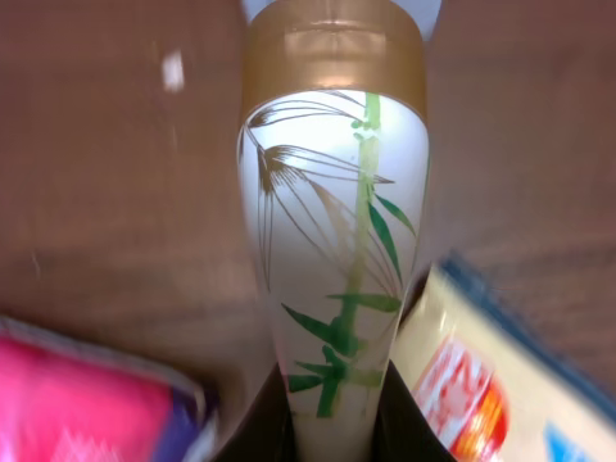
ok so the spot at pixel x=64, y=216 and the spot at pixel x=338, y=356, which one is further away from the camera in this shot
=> the spot at pixel x=64, y=216
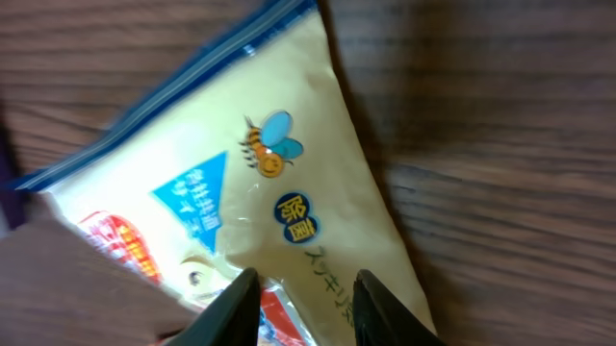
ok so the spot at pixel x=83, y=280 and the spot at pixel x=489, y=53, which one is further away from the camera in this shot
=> the spot at pixel x=83, y=280
